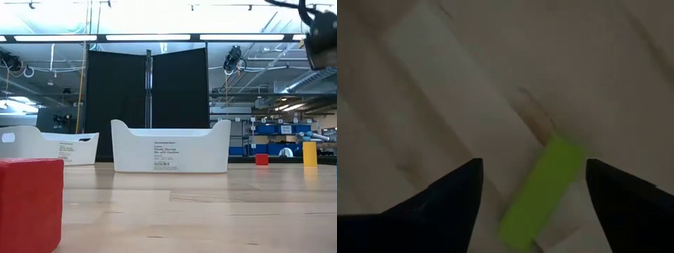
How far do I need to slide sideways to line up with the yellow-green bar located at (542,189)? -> right by 0.7 centimeters
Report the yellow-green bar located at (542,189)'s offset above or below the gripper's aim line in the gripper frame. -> down by 3.1 centimeters
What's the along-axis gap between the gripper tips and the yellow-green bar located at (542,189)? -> about 2.4 centimeters
